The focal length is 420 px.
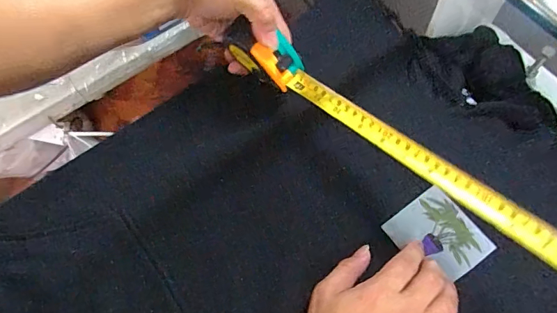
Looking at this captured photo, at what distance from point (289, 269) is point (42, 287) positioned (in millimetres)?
250

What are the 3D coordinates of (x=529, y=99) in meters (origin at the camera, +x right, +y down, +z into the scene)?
(0.299, -0.068, 0.502)

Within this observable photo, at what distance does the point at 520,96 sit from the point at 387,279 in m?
0.307

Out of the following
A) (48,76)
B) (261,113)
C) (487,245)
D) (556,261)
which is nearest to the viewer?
(556,261)

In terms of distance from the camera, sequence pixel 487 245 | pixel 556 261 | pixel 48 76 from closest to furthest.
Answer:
pixel 556 261 → pixel 48 76 → pixel 487 245

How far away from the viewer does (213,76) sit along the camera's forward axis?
488mm

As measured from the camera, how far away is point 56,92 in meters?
0.672

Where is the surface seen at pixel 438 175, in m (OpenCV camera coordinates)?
(0.142, 0.017, 0.372)

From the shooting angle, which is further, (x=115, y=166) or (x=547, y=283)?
(x=115, y=166)

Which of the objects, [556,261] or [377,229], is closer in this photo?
[556,261]

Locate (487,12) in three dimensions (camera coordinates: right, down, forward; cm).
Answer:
(30.0, -20.6, 60.4)

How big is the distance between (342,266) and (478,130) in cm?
21.9

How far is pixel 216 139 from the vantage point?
477mm

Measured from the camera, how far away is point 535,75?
2.011 ft

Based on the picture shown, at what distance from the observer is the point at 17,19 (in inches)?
13.02

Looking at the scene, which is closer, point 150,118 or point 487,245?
point 487,245

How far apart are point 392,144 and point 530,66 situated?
1.202 feet

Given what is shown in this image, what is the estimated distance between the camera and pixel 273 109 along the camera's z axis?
465 millimetres

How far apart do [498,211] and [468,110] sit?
0.164 metres

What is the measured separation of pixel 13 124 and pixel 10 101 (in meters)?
0.038

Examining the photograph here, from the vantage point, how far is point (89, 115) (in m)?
0.770

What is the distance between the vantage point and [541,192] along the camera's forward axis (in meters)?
0.435

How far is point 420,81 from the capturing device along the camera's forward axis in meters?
0.494
